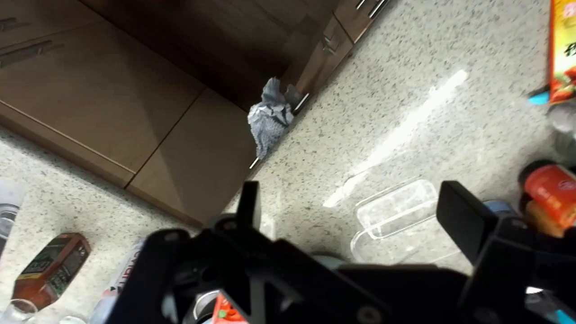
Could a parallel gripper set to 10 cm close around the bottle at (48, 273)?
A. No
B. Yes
B
